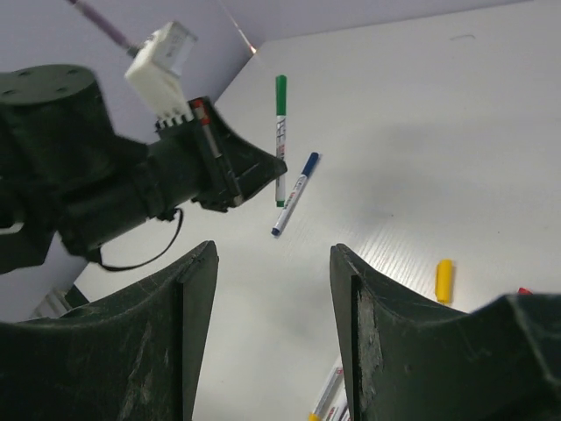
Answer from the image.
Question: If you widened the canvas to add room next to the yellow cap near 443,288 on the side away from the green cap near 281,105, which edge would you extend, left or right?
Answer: right

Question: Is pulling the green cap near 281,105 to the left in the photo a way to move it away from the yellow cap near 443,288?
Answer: yes

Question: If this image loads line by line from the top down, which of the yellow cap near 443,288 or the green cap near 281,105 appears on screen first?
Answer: the green cap

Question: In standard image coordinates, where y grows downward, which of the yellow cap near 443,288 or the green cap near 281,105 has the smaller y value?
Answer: the green cap

